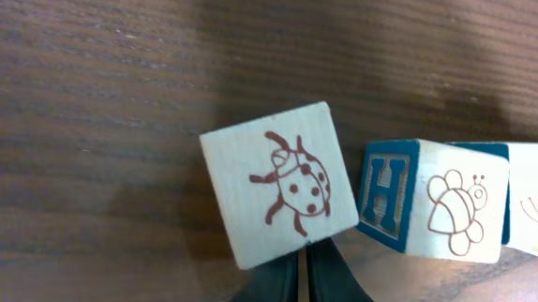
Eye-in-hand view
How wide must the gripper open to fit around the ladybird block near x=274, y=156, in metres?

0.030 m

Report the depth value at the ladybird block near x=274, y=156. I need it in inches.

2.7 in

